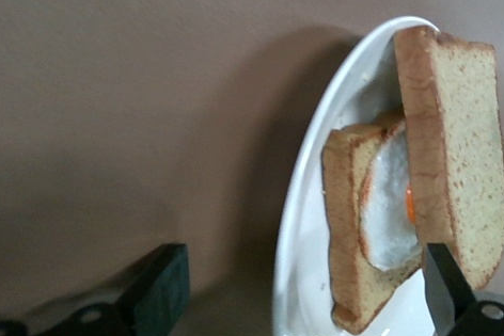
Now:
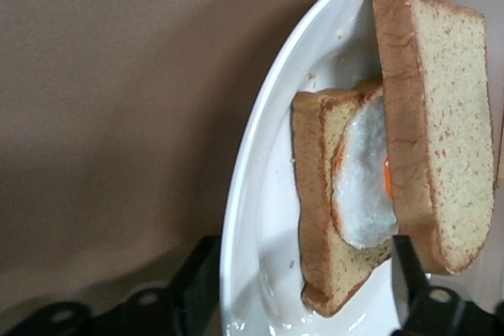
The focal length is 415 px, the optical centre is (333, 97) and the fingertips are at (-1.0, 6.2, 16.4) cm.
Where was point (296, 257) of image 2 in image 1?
[326, 280]
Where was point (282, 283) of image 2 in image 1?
[314, 303]
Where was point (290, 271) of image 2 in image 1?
[321, 293]
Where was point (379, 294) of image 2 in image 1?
[400, 311]
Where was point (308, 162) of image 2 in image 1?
[337, 194]
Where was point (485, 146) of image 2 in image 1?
[497, 171]
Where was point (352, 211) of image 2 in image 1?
[378, 237]
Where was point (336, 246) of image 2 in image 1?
[364, 270]
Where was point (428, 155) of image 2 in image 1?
[448, 187]
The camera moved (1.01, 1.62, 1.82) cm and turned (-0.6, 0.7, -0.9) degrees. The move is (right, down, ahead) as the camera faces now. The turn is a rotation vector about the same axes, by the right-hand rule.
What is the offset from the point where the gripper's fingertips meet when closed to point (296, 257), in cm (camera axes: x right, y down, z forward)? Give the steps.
Same point in image 1: (326, 280)
Lens distortion: small
With the camera's turn undone = (326, 280) rotated by (0.6, -0.7, 0.9) degrees = (318, 275)
Parallax in x = 318 - 296 = 22 px
Pixels from centre = 318 - 333 = -15 px
Depth = (focal length * move right - pixels from centre * move ahead) / parallax = (415 * 1.01 - (-15) * 1.82) / 22 = (419.15 - (-27.3)) / 22 = 446.45 / 22 = 20.3 cm
Right of the camera = (x - centre x) * depth / focal length = (296 - 333) * 20.3 / 415 = -1.8 cm
Down from the camera = (y - centre y) * depth / focal length = (257 - 97) * 20.3 / 415 = 7.8 cm
From the fingertips = (right, down, depth) - fingertips = (-1.8, 7.8, 20.3) - (-1.0, 6.2, 16.4) = (-0.8, 1.6, 3.9) cm
Between the fingers? no
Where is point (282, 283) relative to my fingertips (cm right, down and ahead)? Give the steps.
Same point in image 1: (314, 303)
Lens distortion: small
With the camera's turn undone = (314, 303) rotated by (0.6, -0.7, 0.9) degrees = (306, 297)
Parallax in x = 306 - 282 = 24 px
Pixels from centre = 306 - 333 = -27 px
Depth = (focal length * move right - pixels from centre * move ahead) / parallax = (415 * 1.01 - (-27) * 1.82) / 24 = (419.15 - (-49.14)) / 24 = 468.29 / 24 = 19.5 cm
Right of the camera = (x - centre x) * depth / focal length = (282 - 333) * 19.5 / 415 = -2.4 cm
Down from the camera = (y - centre y) * depth / focal length = (283 - 97) * 19.5 / 415 = 8.7 cm
From the fingertips = (right, down, depth) - fingertips = (-2.4, 8.7, 19.5) - (-1.0, 6.2, 16.4) = (-1.4, 2.5, 3.1) cm
Between the fingers? no
